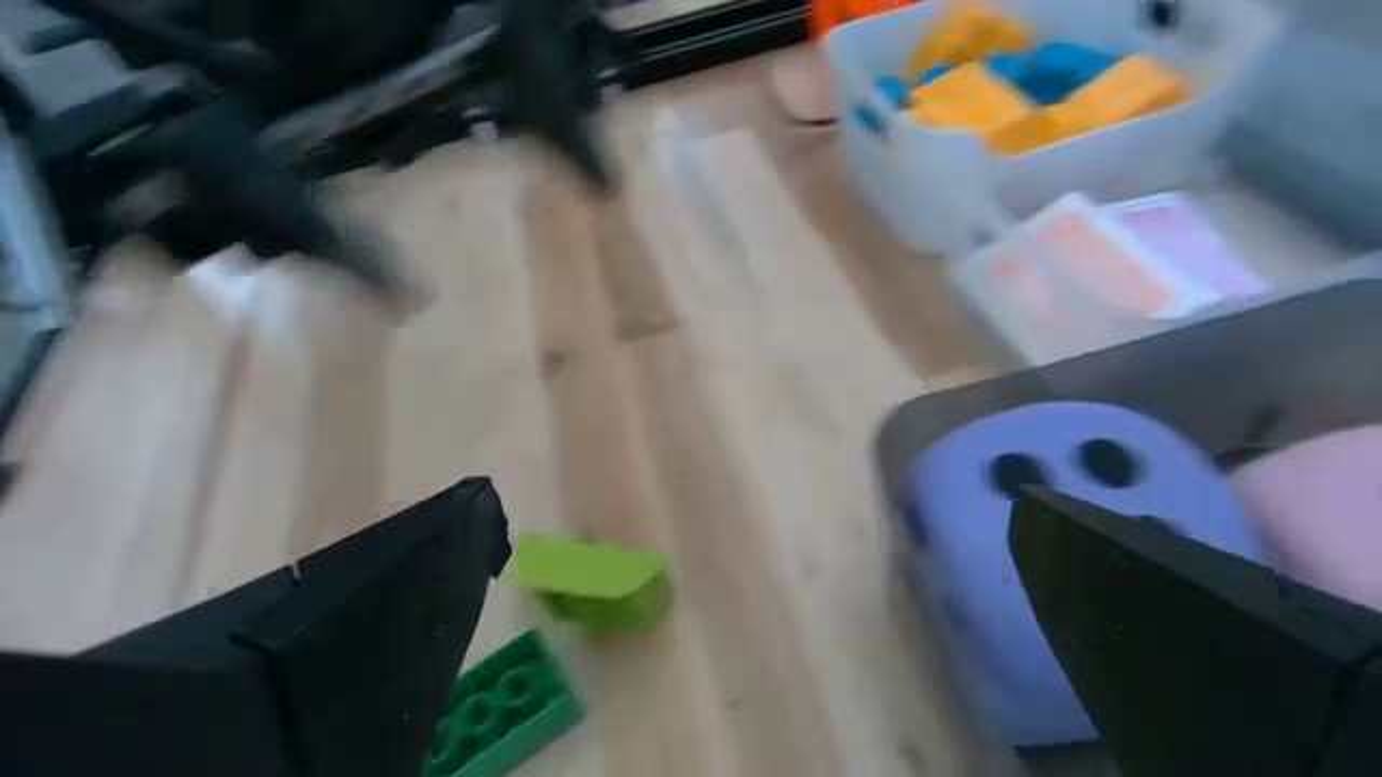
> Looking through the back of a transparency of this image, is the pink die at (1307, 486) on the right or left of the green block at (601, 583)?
left
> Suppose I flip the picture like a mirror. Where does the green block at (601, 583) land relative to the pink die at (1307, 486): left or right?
right
